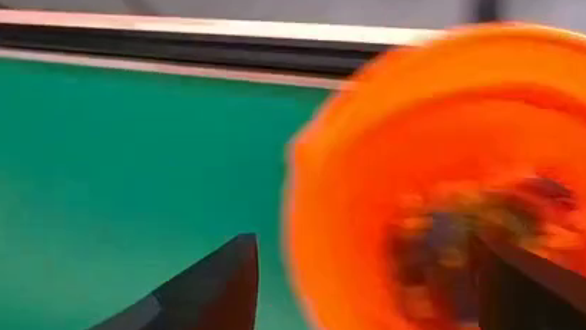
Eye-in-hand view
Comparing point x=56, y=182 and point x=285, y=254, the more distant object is point x=56, y=182.
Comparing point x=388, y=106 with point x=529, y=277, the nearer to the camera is point x=529, y=277.
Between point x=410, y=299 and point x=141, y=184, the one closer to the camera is point x=410, y=299.
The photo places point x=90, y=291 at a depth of 34.6 cm.
